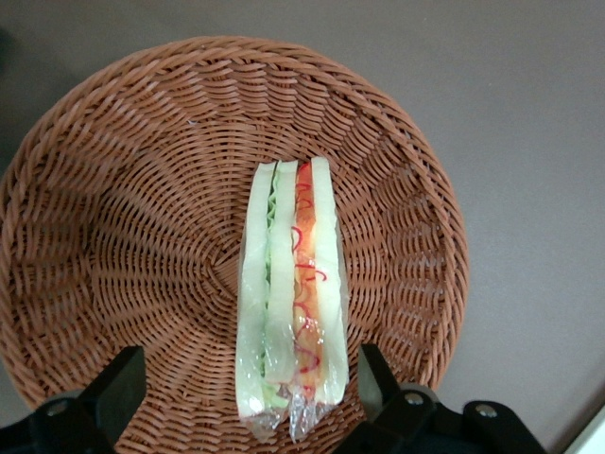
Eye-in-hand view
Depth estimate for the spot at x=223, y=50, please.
Maybe 20.7 cm.
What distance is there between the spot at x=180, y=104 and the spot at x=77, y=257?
That's roughly 12.9 cm.
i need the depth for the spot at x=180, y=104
Somewhere near 23.7 cm.
